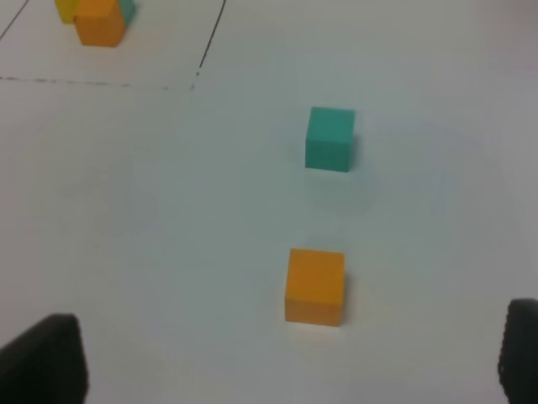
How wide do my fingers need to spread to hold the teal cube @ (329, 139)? about 41 millimetres
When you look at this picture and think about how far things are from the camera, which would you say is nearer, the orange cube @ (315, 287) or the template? the orange cube
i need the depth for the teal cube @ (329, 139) about 441 millimetres
